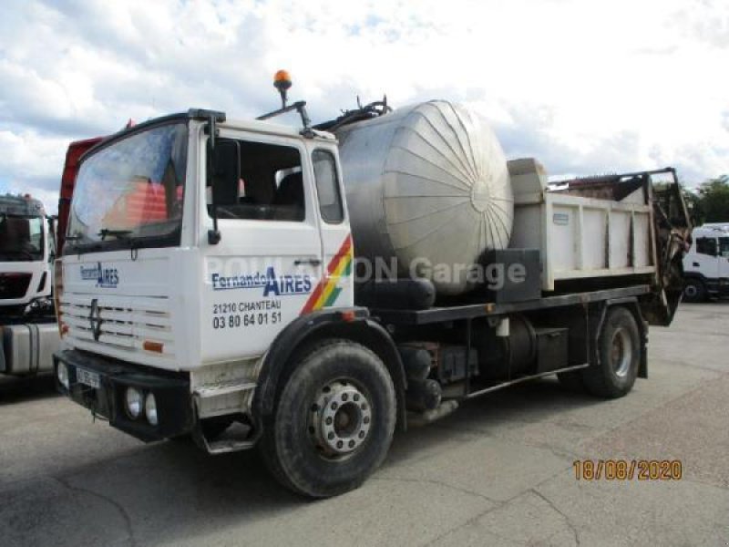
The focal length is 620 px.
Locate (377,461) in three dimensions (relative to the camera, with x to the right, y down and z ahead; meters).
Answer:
(0.10, 1.35, 4.48)

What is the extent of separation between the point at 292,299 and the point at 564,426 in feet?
10.7

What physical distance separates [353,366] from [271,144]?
63.4 inches

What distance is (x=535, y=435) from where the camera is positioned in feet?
18.6

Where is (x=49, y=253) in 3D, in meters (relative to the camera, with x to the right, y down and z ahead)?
(-4.41, -0.27, 8.72)

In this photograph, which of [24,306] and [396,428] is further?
[24,306]

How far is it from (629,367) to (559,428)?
6.50 ft

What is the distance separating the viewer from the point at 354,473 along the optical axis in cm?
433

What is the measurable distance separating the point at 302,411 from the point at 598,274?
4224 millimetres

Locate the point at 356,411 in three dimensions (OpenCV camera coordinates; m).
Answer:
(-0.05, 0.96, 4.33)

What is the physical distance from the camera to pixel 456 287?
544 cm

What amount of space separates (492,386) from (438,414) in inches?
41.1

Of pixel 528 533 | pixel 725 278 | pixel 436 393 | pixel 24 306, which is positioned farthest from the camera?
pixel 725 278

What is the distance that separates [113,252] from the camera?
4168mm

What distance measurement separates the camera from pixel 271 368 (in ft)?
12.7

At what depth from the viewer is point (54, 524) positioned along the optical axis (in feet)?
12.9

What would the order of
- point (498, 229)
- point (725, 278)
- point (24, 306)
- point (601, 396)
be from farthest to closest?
point (725, 278) → point (24, 306) → point (601, 396) → point (498, 229)

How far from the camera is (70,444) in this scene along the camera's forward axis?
565cm

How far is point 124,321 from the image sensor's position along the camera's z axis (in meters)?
4.09

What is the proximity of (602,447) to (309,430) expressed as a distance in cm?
268

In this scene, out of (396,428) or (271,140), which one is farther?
(396,428)

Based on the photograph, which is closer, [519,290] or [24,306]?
[519,290]

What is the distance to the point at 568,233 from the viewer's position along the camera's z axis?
6.43m
